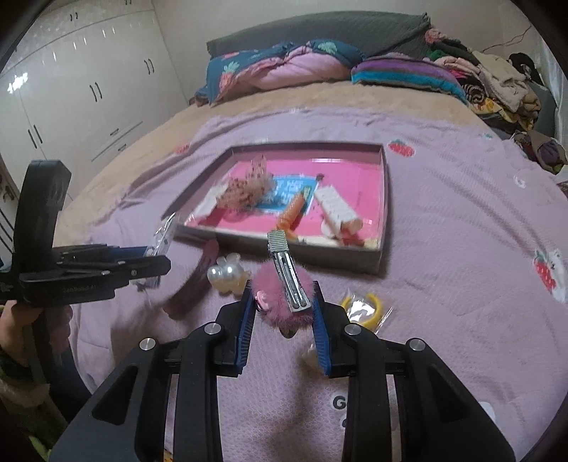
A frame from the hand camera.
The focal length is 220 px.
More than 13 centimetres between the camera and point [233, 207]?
Yes.
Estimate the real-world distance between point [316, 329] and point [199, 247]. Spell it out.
Twenty-three centimetres.
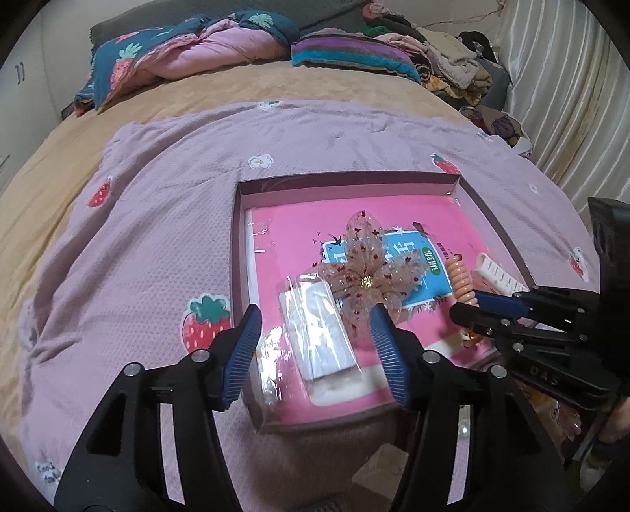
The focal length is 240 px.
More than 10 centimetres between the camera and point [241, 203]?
Yes.
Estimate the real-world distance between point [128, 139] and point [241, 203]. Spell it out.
Thirty-four centimetres.
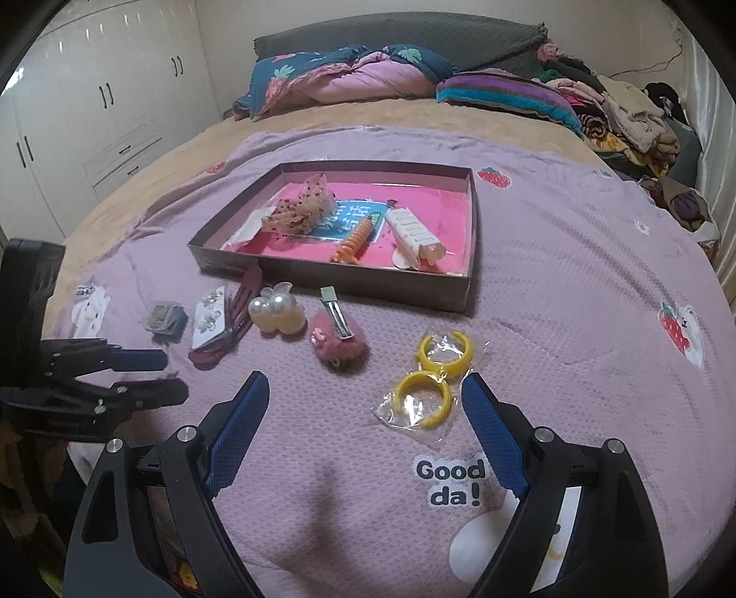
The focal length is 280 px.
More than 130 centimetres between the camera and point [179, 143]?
Yes.
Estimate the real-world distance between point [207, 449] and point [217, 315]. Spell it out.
Eighteen centimetres.
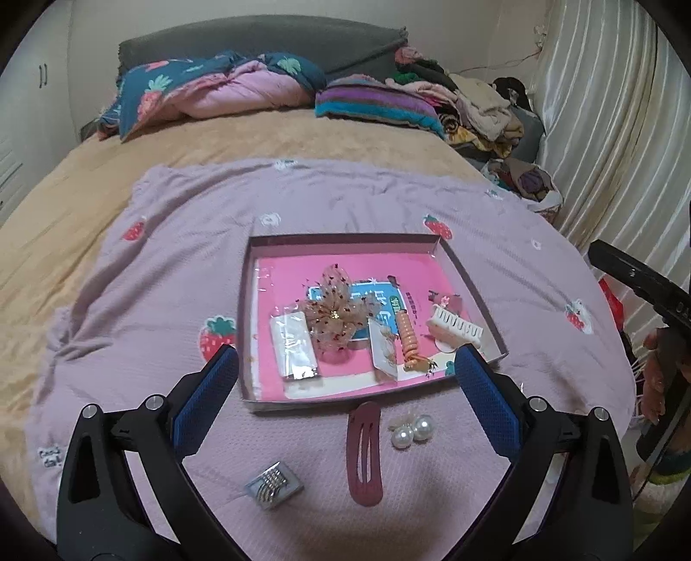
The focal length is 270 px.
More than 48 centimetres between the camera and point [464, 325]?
No.
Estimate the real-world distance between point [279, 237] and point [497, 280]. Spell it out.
Thirty-six centimetres.
